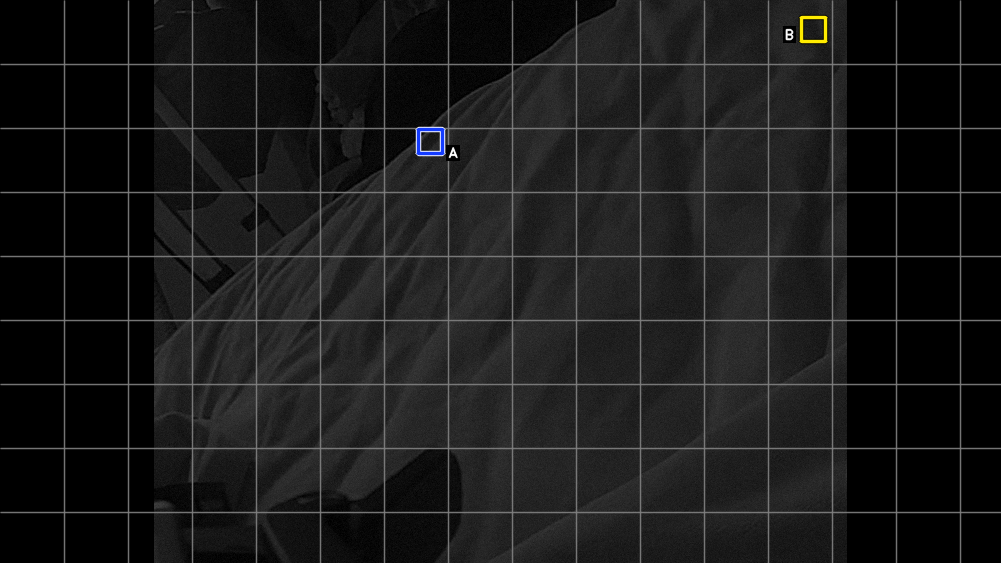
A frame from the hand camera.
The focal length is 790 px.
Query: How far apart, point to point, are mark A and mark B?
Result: 29.5cm.
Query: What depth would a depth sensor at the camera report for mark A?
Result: 58.6cm.
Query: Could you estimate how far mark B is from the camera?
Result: 39.5cm.
